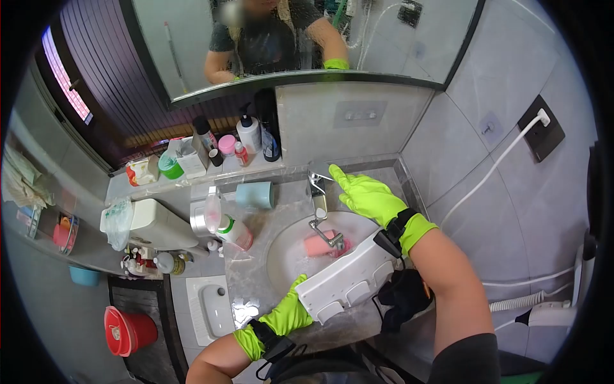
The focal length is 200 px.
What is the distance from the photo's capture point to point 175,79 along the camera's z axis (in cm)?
110.9

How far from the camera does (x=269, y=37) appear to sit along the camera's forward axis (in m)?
0.587

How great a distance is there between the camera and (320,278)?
373 millimetres

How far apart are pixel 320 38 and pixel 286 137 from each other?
16.33 inches

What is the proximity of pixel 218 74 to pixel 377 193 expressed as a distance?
0.694 meters

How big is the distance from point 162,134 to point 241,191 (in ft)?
1.146

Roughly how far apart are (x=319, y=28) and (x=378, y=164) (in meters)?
0.535

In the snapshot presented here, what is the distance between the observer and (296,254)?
658mm

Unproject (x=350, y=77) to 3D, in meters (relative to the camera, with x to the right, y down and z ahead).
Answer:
(0.115, -0.268, 0.405)

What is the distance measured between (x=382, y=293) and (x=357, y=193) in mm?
301

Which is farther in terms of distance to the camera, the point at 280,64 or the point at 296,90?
the point at 280,64

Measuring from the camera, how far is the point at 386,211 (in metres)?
0.342

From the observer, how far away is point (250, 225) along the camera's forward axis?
0.558m

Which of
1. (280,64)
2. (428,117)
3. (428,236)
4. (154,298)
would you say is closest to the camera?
(428,236)

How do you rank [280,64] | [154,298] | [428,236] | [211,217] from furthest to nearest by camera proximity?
[154,298] > [280,64] > [211,217] > [428,236]

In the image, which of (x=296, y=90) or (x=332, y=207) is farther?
(x=332, y=207)

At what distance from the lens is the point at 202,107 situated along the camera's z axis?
472mm

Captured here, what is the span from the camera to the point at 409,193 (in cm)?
58.4

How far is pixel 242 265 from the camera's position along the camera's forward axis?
0.507 m

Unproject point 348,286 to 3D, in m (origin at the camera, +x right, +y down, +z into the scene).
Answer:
(0.103, 0.215, 0.394)

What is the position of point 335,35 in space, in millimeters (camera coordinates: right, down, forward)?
(113, -537, 522)

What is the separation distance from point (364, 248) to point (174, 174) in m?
0.588

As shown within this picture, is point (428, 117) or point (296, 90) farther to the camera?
point (428, 117)
